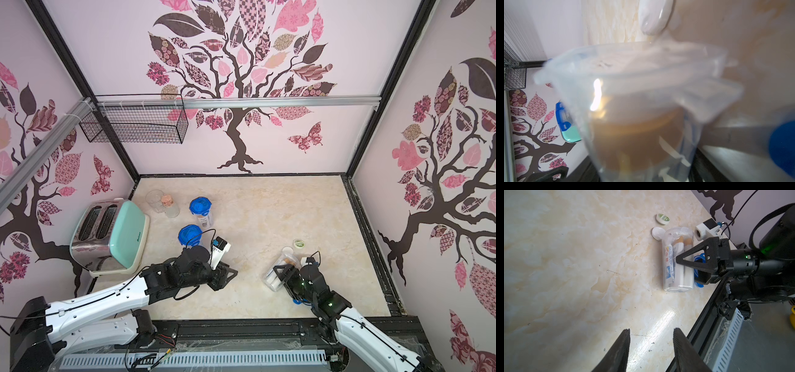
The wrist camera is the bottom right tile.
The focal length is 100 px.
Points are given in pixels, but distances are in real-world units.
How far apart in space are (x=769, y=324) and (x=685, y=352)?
21.59 inches

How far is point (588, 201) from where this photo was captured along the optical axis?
0.268 metres

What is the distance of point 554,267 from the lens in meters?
0.196

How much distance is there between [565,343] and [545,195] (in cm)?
29.9

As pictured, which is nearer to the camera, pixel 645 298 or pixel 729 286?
pixel 645 298

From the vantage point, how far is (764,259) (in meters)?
0.197

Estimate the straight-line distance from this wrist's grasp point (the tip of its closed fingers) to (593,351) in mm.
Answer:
151

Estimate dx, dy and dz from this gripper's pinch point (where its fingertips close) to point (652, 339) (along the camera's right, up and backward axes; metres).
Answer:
(0.005, -0.078, -0.128)

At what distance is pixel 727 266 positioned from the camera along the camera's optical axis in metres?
0.190

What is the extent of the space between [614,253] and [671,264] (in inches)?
5.57

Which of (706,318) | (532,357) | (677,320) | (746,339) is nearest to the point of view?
(532,357)

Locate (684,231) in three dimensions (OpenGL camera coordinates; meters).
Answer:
(0.083, 0.104, -0.248)

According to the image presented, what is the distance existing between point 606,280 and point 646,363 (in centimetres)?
18.1

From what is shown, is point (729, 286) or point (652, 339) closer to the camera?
point (652, 339)

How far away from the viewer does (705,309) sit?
0.988ft

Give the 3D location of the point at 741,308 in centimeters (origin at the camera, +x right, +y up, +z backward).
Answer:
(31.2, -10.1, -34.9)

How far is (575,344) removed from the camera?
174mm

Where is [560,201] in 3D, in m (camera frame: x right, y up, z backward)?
(-0.213, 0.166, -0.239)

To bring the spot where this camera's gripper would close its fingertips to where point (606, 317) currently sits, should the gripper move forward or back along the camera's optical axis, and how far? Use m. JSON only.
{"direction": "forward", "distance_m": 0.107}

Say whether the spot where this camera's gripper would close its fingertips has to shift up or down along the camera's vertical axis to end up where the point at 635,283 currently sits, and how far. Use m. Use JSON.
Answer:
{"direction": "up", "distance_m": 0.037}

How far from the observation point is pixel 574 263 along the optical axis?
8.31 inches

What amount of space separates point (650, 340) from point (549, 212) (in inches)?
13.51

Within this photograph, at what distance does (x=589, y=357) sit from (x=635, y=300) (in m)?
0.122

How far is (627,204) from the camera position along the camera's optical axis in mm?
315

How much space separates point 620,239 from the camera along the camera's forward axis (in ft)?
0.883

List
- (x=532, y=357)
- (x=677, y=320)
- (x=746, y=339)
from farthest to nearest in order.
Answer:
(x=746, y=339)
(x=677, y=320)
(x=532, y=357)

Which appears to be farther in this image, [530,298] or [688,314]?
[688,314]
